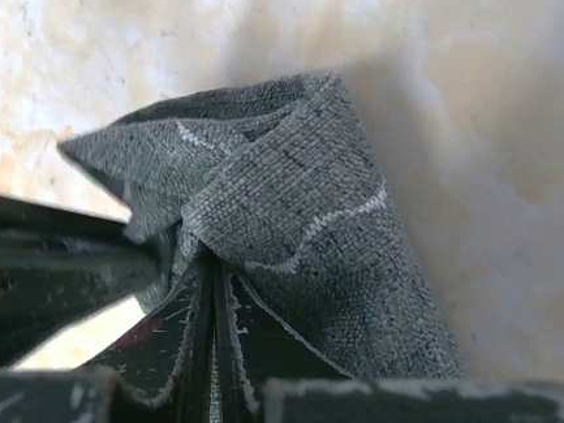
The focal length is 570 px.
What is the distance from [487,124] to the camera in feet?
0.355

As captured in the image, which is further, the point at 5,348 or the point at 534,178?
the point at 5,348

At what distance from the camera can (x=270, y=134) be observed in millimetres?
117

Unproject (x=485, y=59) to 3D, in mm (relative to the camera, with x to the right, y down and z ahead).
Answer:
(37, -28, 106)

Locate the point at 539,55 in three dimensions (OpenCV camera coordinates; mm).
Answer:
(44, -27, 100)

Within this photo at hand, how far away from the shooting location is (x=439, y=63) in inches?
4.38

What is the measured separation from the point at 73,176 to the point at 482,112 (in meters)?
0.149

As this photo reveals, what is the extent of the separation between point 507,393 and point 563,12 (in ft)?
0.271

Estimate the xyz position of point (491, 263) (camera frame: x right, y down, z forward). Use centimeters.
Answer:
(4.0, 1.0, 11.4)

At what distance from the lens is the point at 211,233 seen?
124mm

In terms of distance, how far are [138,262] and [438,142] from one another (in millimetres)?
73

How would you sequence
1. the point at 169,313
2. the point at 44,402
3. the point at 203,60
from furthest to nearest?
the point at 203,60 > the point at 169,313 > the point at 44,402

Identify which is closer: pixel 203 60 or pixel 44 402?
pixel 44 402

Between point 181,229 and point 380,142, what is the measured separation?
0.172 feet

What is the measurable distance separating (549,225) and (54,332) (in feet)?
0.361

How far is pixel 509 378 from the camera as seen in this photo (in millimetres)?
117

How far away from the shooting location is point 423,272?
124 millimetres

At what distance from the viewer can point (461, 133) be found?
112 mm

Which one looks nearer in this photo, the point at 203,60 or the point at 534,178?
the point at 534,178

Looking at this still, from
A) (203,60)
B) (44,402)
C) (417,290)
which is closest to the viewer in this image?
(44,402)

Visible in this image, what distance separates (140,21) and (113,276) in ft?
0.258

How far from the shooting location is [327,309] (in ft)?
0.420

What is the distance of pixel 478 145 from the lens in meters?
0.110
